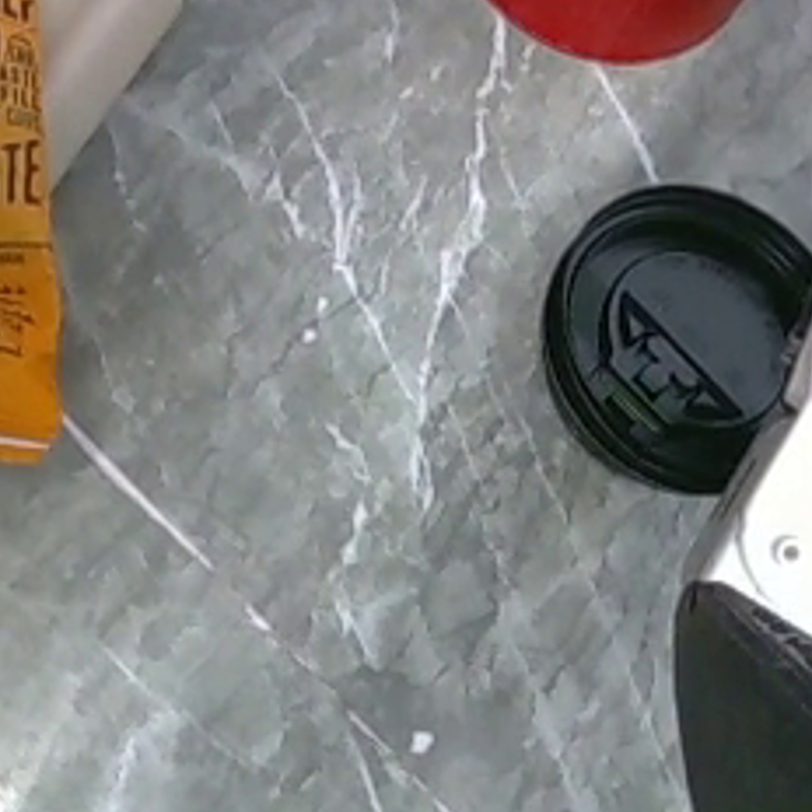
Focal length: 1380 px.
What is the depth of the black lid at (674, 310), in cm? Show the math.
Real size ≈ 9.0 cm
Edges: (621, 470), (713, 195)
Size in the image = √((713 − 621)² + (470 − 195)²) = 290 px
Depth = focal length × real size ÷ size in the image = 1380 × 9.0 ÷ 290 = 42.8 cm
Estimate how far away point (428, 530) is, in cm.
39.7
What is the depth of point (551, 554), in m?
0.402
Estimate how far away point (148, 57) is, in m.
0.419
